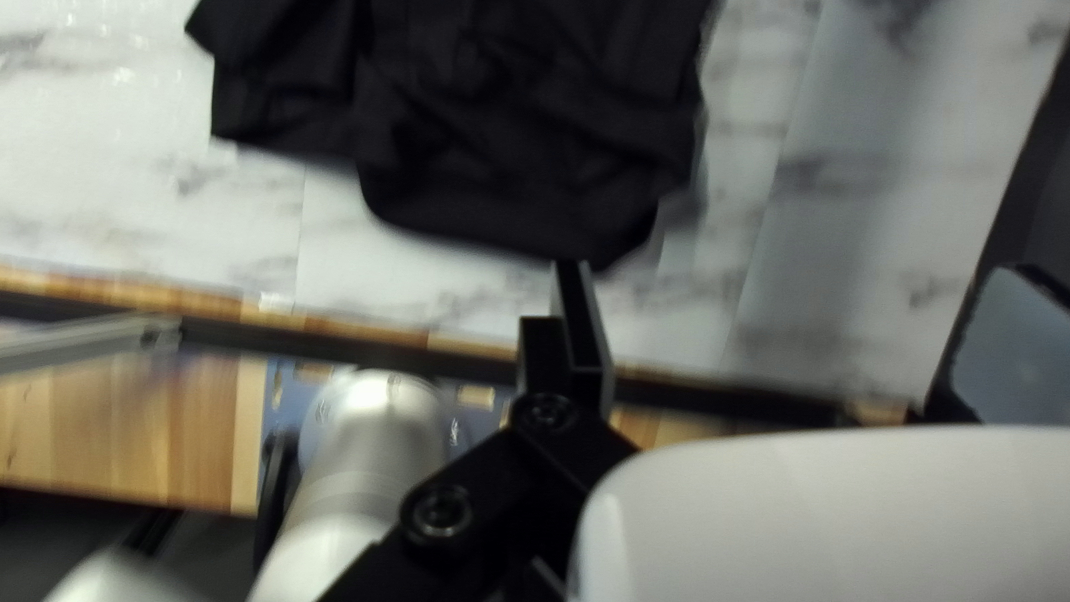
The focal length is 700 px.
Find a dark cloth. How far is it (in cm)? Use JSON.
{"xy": [454, 45], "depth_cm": 43.2}
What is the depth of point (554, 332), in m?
0.131
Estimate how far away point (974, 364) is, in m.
0.147
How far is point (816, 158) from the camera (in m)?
0.464
